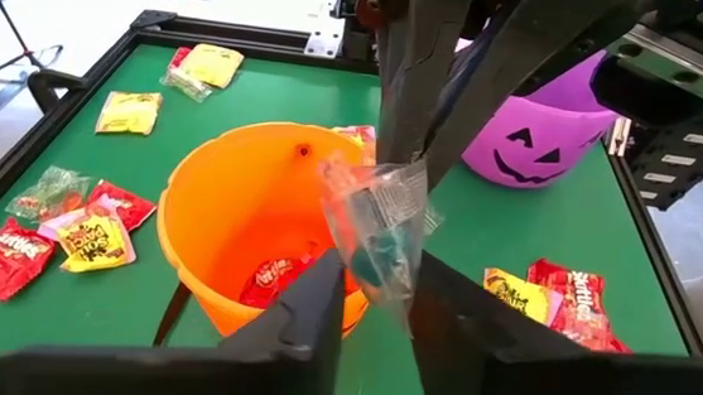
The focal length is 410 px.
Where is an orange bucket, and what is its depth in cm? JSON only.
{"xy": [240, 213], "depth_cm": 38.5}
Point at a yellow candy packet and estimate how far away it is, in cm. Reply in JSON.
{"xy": [129, 115], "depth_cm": 54.0}
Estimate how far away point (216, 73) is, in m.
0.609
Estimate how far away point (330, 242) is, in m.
0.408
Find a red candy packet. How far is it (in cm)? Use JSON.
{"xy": [13, 256], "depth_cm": 38.6}
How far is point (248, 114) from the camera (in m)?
0.566
